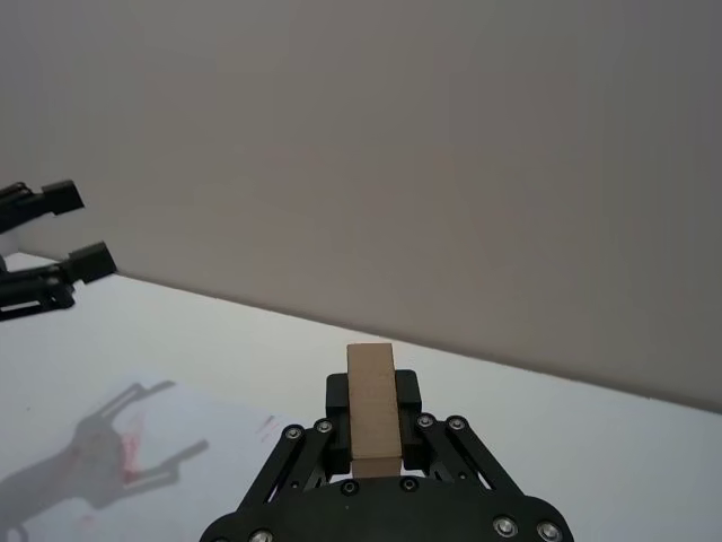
The image puts the stamp near (372, 403) at a depth of 0.15 m.
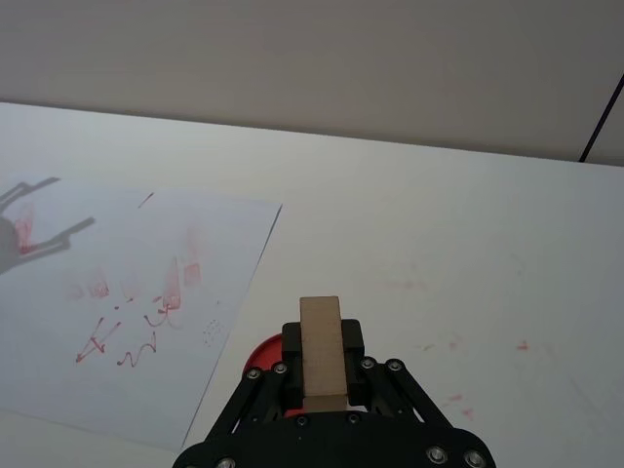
The image puts the small light-brown wooden stamp block near (322, 350) at a depth of 0.15 m.
